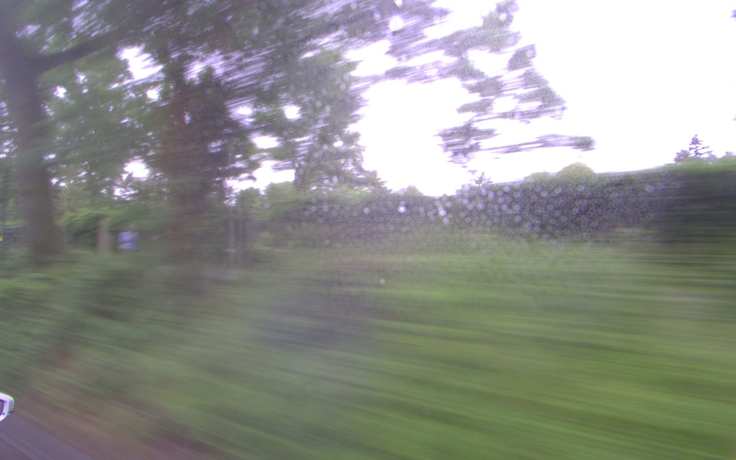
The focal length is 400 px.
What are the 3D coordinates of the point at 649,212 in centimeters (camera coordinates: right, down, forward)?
(587, -36, 836)

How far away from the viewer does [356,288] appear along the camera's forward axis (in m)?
2.63

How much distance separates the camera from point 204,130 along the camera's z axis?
417 cm

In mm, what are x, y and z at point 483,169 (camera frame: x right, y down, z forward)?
(3851, -1930, 13425)

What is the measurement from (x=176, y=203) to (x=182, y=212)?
30cm

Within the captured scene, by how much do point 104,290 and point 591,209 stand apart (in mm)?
9002

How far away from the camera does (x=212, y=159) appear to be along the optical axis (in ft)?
16.4

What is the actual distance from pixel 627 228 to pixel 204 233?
8562mm

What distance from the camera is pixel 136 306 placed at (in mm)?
4185

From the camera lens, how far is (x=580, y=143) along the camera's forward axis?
12961 mm

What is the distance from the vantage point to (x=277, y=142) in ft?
21.0

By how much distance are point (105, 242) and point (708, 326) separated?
23.2m

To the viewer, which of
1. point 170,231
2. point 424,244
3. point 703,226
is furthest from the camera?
point 703,226

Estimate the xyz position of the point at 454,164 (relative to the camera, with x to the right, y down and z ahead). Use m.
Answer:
(3.00, -2.18, 13.94)

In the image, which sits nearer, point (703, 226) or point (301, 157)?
point (703, 226)

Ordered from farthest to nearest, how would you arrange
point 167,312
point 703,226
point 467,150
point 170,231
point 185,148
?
point 467,150
point 703,226
point 170,231
point 185,148
point 167,312

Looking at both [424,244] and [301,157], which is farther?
[301,157]

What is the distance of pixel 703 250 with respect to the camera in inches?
306

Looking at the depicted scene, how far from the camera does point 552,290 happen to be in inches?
88.9

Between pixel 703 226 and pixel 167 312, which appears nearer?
pixel 167 312

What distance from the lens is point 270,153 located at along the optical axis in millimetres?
14415

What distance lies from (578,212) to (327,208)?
23.4ft

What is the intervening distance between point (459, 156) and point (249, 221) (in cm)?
818
